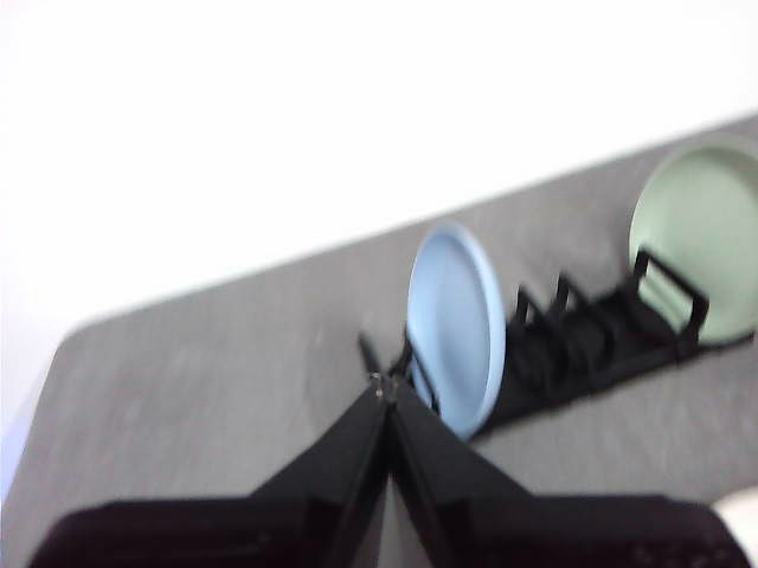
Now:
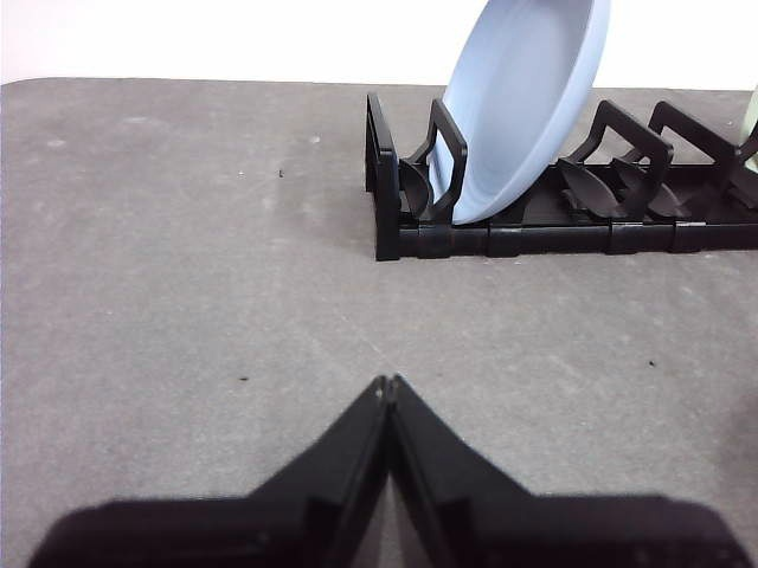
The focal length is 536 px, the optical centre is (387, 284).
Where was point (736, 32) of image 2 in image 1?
[622, 123]
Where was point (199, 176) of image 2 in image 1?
[251, 414]
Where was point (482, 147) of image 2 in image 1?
[446, 359]
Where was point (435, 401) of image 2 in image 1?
out of view
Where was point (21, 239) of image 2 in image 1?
hidden
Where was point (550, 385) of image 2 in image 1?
hidden
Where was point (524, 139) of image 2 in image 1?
[472, 373]
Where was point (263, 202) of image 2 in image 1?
[304, 430]
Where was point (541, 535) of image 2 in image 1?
on the gripper
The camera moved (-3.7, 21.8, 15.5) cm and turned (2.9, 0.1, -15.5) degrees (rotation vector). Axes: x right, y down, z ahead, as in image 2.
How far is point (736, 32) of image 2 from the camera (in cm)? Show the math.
Match in image 1: (622, 123)
Lens distortion: small
Corrected for the turn = (622, 123) rotated by (-2.9, -0.1, 15.5) degrees = (649, 219)
Shift in y = 219 - 32 = 187 px
Pixels from centre = 219 - 284 = -65 px
Depth = (focal length * move down - pixels from centre * move ahead) / shift = (536 * 21.8 - (-65) * 15.5) / 187 = (11684.8 - (-1007.5)) / 187 = 12692.3 / 187 = 67.9 cm
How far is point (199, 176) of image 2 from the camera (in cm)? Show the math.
Match in image 1: (251, 414)
Lens distortion: small
Corrected for the turn = (251, 414) rotated by (-2.9, -0.1, 15.5) degrees = (215, 401)
Shift in y = 401 - 176 = 225 px
Pixels from centre = 401 - 284 = 117 px
Depth = (focal length * move down - pixels from centre * move ahead) / shift = (536 * 21.8 - 117 * 15.5) / 225 = (11684.8 - 1813.5) / 225 = 9871.3 / 225 = 43.9 cm
